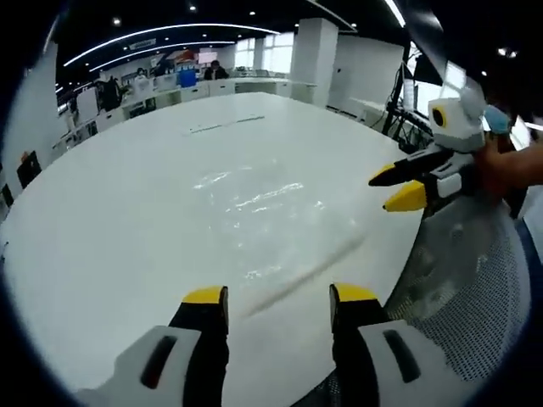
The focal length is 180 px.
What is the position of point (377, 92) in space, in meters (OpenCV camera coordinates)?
(2.462, -2.736, 3.184)

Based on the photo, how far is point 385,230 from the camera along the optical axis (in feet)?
0.828

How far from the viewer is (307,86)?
3.145 meters

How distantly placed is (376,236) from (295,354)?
0.201m

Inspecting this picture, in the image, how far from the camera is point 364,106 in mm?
1638

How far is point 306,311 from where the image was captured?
159 mm

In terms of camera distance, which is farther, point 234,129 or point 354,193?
point 234,129

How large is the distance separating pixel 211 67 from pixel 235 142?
12.118ft

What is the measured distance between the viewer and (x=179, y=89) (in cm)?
166.3

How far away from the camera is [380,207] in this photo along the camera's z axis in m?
0.295

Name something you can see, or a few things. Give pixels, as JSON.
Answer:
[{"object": "white table", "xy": [110, 212]}, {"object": "clear zip bag", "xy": [263, 199]}]

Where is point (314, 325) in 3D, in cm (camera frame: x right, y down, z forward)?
(3.8, 11.9, 14.7)

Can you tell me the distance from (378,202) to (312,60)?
13.796ft

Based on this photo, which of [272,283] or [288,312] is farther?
[272,283]

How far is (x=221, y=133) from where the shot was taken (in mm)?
483

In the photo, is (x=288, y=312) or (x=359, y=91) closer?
(x=288, y=312)

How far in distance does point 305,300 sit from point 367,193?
24.9cm

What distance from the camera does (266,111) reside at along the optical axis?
717 millimetres
